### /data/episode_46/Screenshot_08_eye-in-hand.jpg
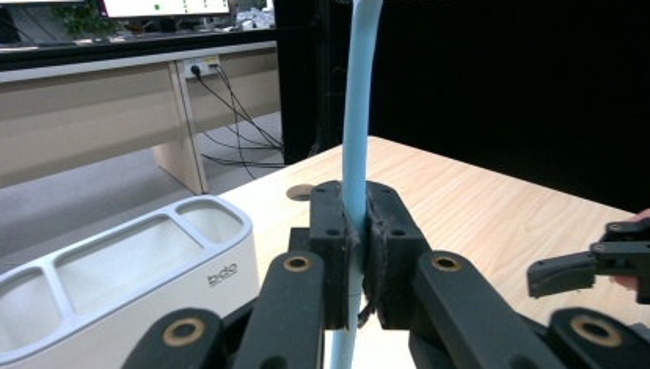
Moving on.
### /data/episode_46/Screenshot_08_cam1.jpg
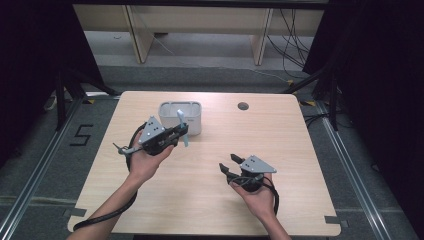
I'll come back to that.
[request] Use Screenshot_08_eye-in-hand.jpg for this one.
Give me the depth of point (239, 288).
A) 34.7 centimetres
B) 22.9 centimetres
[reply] B)
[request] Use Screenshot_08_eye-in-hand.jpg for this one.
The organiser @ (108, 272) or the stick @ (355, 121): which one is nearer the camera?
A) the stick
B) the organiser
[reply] A)
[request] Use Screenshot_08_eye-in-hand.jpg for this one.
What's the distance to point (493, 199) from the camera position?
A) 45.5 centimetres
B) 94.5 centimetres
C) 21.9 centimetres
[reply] A)
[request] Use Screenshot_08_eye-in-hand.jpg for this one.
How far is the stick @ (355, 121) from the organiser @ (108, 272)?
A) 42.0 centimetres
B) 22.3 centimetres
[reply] B)
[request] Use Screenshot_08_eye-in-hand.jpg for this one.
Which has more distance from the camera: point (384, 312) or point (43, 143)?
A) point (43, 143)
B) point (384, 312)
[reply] A)
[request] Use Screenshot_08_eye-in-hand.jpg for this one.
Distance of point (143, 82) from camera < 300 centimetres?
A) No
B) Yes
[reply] B)
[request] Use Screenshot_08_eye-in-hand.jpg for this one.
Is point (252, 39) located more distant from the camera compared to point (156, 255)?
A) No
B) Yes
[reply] B)
